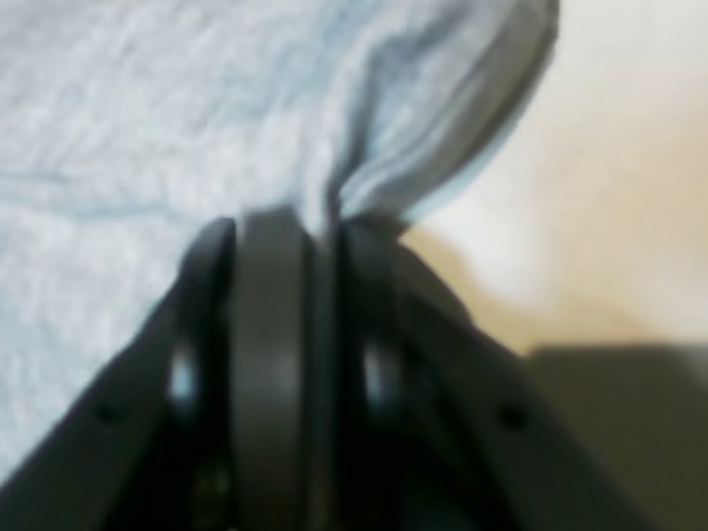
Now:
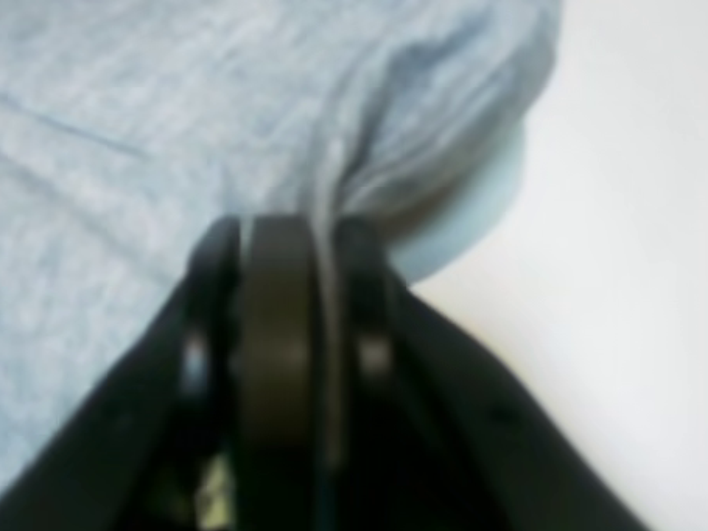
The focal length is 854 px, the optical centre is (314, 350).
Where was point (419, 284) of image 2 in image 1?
hidden
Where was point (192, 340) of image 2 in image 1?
on the gripper
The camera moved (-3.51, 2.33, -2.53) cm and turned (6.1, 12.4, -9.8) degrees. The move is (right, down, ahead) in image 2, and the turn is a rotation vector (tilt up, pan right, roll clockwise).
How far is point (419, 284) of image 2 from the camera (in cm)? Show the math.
Match in image 1: hidden, so can't triangulate
Estimated depth: about 14.1 cm
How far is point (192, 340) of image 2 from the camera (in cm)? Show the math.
Match in image 1: it moves with the camera, so can't triangulate
Estimated depth: about 9.3 cm
